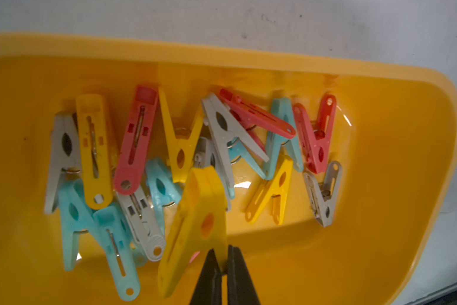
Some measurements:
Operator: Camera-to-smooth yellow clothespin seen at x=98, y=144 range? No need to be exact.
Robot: 10 centimeters
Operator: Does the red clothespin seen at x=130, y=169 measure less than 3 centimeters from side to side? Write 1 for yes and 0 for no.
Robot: 1
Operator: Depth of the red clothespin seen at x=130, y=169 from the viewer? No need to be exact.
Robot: 10 centimeters
